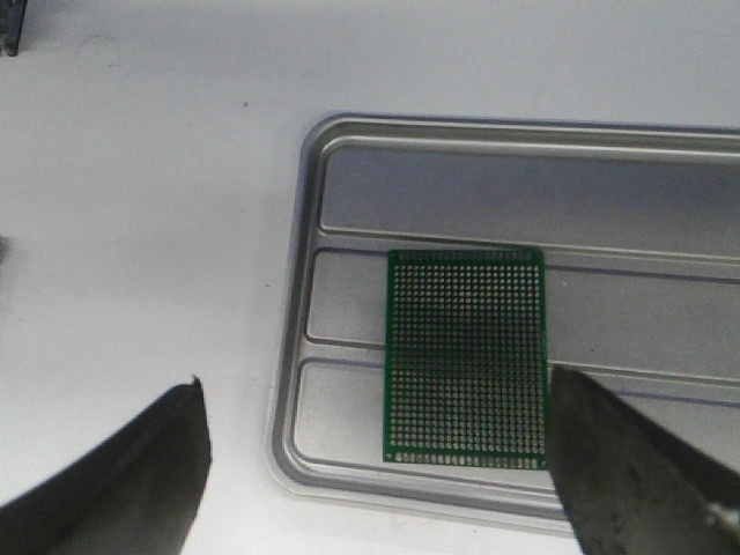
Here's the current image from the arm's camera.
**Compute the depth of the circuit board at pixel 465,356 in camera coordinates.
A. 759 mm B. 500 mm C. 329 mm D. 217 mm**
D.

**Find the true width of the circuit board at pixel 465,356.
A. 61 mm B. 6 mm C. 13 mm D. 28 mm**
A.

**distance camera the tray at pixel 348,382
A. 22 mm B. 102 mm C. 47 mm D. 220 mm**
D.

